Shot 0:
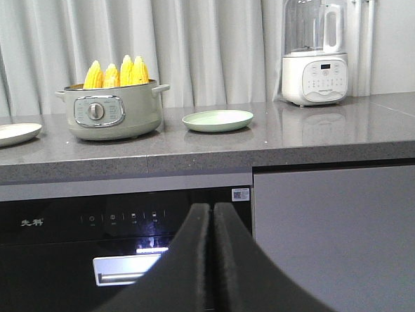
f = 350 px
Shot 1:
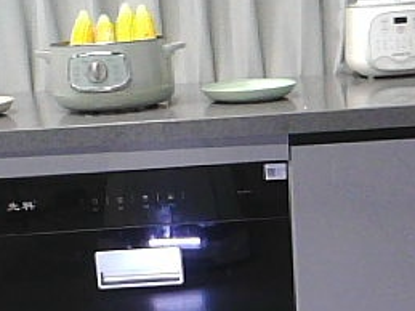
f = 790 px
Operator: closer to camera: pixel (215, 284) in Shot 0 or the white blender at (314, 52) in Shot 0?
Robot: pixel (215, 284) in Shot 0
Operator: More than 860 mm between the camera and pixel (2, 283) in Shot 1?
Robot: yes
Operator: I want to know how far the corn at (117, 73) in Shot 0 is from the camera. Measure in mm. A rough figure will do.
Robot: 1002
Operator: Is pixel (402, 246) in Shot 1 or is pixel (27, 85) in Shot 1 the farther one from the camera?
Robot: pixel (27, 85) in Shot 1
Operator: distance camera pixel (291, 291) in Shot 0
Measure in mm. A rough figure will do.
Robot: 71
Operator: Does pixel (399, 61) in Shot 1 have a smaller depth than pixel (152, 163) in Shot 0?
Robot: no
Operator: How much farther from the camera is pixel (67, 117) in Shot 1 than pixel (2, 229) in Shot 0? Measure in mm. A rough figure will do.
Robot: 748
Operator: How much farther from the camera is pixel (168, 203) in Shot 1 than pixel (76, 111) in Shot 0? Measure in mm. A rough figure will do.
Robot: 652
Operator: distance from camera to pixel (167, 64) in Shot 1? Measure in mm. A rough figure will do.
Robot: 1607
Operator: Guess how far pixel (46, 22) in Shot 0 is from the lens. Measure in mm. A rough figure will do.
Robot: 1259
